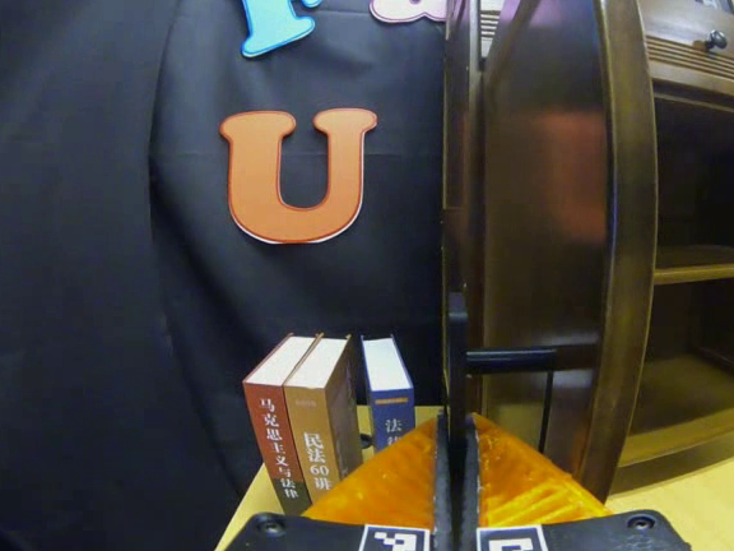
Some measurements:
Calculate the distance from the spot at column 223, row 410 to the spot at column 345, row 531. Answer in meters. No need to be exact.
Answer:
0.87 m.
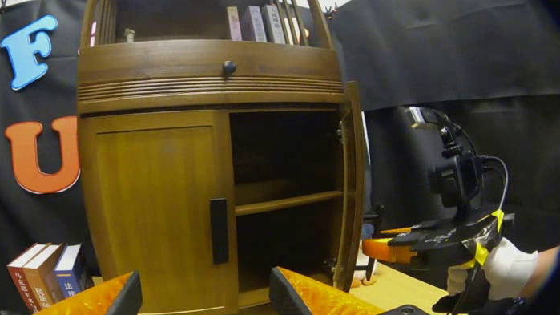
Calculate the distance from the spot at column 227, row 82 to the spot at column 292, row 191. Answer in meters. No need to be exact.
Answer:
0.35 m.
